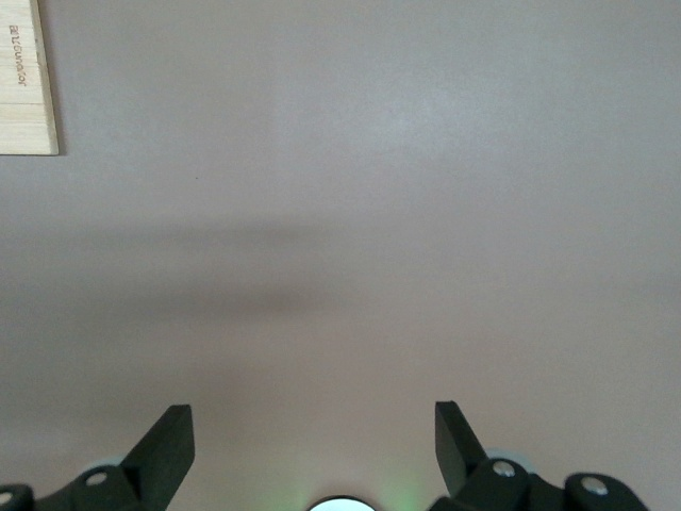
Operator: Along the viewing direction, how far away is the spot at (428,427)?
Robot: 65.2 cm.
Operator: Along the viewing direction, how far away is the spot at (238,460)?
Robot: 66.5 cm.
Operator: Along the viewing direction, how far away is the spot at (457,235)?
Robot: 58.4 cm.
